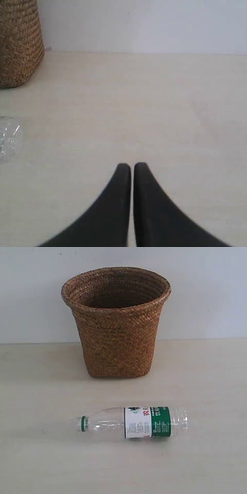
Query: Compute the distance along the gripper's forward axis from the finger tips to the basket at [4, 43]. Reply in plain English.
Result: About 0.369 m.
Query: Which direction, up or down in its own view, must the hand go to point right at the basket at [4, 43]? Reply in plain English.
Result: Shift up, then it points at the basket at [4, 43].
